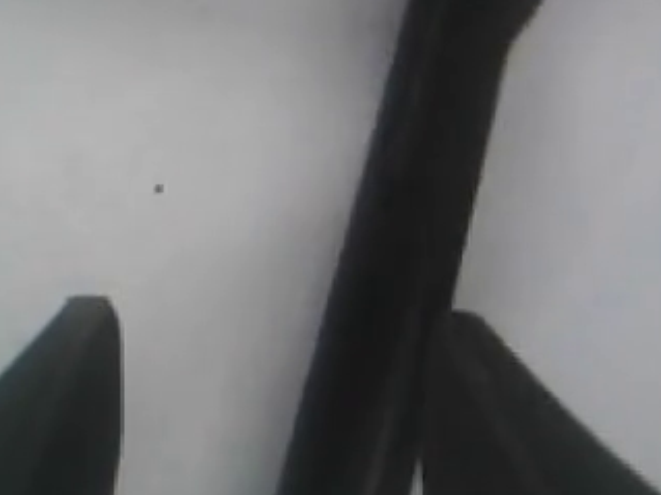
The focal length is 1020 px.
Q: Which one is more distant from the lens: pixel 444,69 or pixel 523,253? Answer in a sentence.
A: Depth comparison of pixel 444,69 and pixel 523,253: the farther is pixel 523,253.
Q: Which one is more distant from the lens: pixel 326,154 or pixel 490,386? Answer in a sentence.
A: Depth comparison of pixel 326,154 and pixel 490,386: the farther is pixel 326,154.
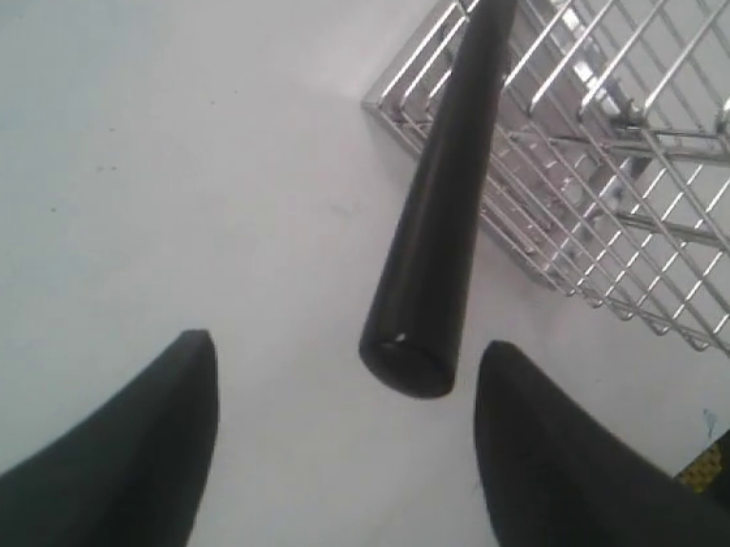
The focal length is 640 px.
Q: Which one is more distant from the lens: pixel 366,448 or pixel 671,366? Answer in a sentence.
A: Depth comparison of pixel 366,448 and pixel 671,366: the farther is pixel 671,366.
Q: Which one is more distant from the lens: pixel 252,538 or pixel 219,453? Answer in a sentence.
A: Depth comparison of pixel 252,538 and pixel 219,453: the farther is pixel 252,538.
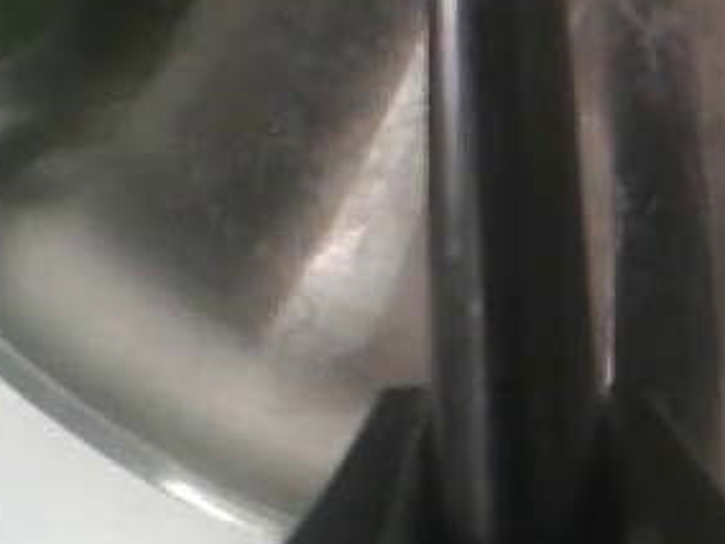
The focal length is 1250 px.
Q: Which one is more distant from the lens: pixel 335,425 or the knife at 501,47? Answer in a sentence.
A: Depth comparison of pixel 335,425 and the knife at 501,47: the farther is pixel 335,425.
